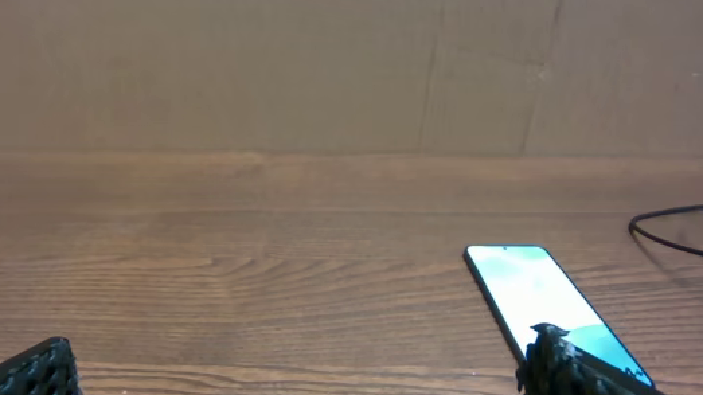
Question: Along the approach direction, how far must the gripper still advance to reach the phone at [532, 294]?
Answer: 21.2cm.

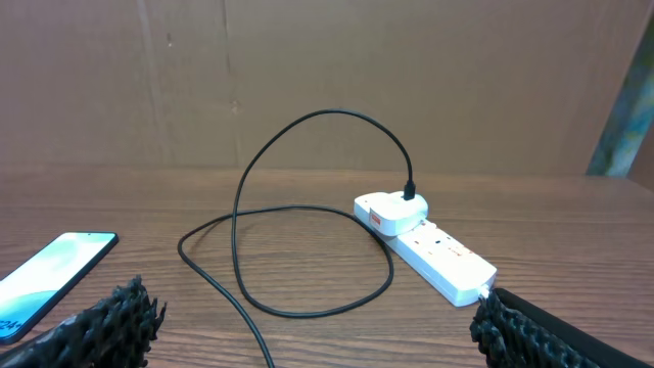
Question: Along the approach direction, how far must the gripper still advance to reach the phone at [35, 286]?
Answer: 19.1cm.

